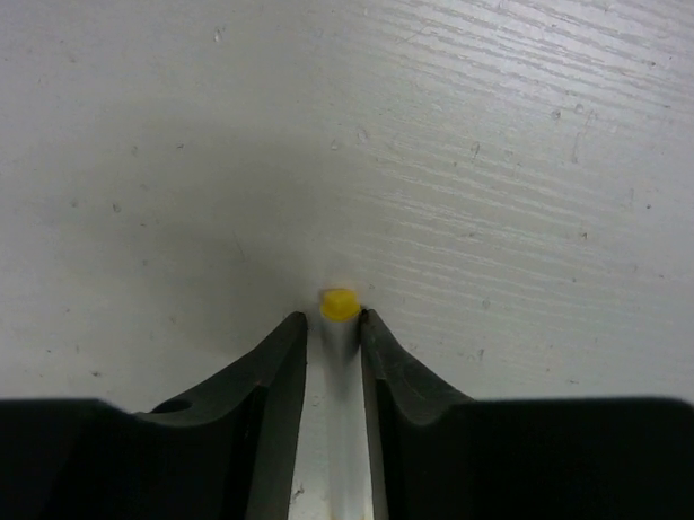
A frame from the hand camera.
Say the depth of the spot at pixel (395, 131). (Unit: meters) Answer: 0.132 meters
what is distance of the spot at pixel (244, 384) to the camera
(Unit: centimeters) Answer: 8.6 centimeters
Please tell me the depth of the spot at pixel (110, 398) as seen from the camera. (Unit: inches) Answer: 6.4 inches
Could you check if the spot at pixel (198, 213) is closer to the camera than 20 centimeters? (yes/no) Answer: Yes
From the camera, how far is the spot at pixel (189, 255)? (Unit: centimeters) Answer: 14.5 centimeters
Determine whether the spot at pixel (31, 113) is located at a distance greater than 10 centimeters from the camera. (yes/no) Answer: Yes
